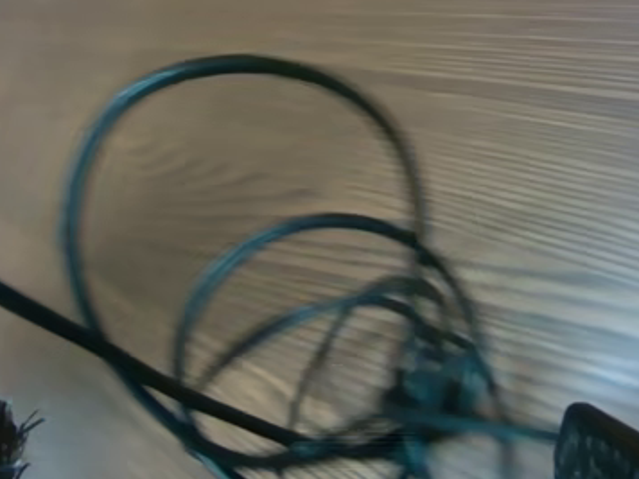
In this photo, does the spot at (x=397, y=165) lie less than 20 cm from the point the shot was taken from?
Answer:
no
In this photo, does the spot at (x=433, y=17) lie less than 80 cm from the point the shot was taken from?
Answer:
yes
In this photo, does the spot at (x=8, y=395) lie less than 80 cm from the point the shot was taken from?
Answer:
yes
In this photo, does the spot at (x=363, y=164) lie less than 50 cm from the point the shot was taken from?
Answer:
yes
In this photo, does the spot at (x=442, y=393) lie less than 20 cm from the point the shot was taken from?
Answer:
no
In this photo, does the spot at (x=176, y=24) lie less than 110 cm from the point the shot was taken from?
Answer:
yes
